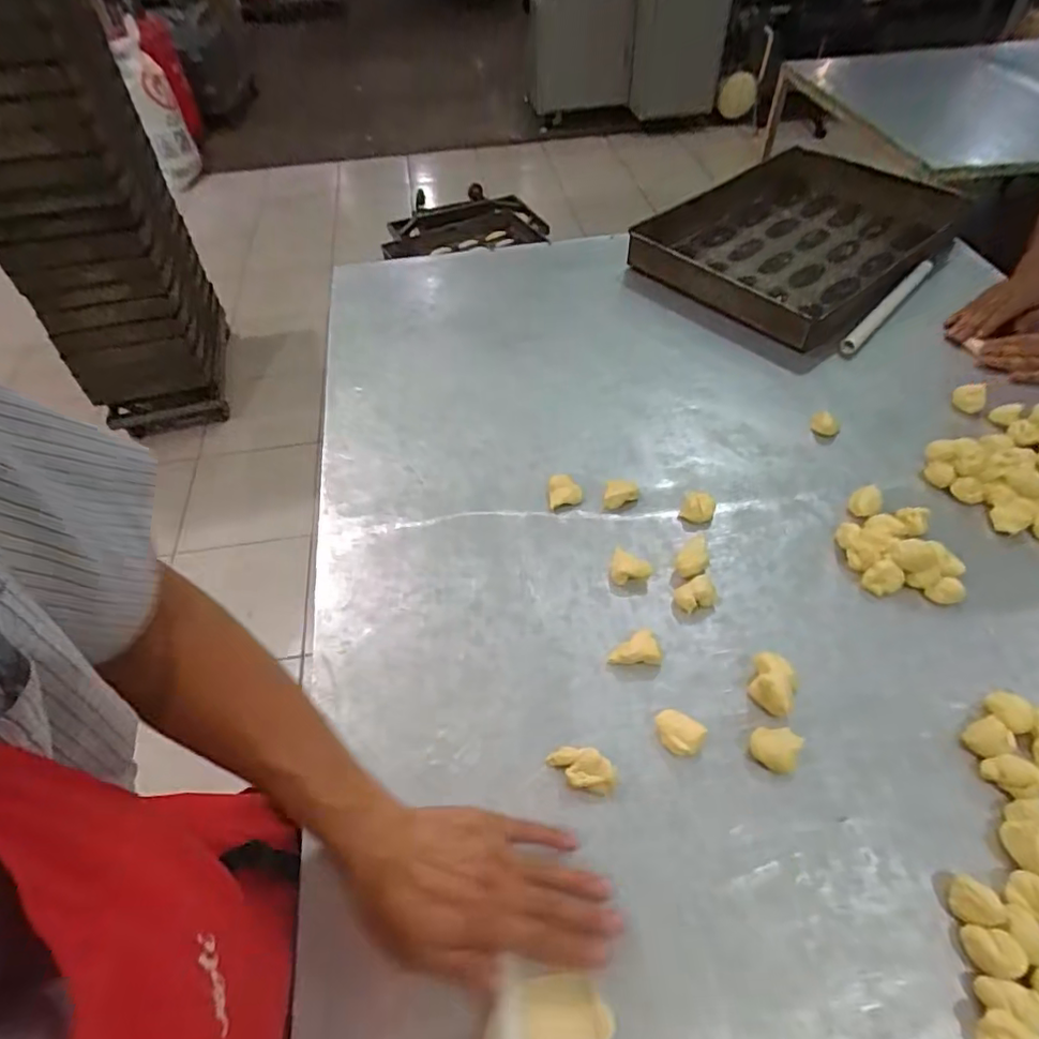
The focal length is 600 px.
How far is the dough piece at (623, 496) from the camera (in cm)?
71.2
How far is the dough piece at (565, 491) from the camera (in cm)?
71.4
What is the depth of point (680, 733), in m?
0.523
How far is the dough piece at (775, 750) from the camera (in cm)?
52.2
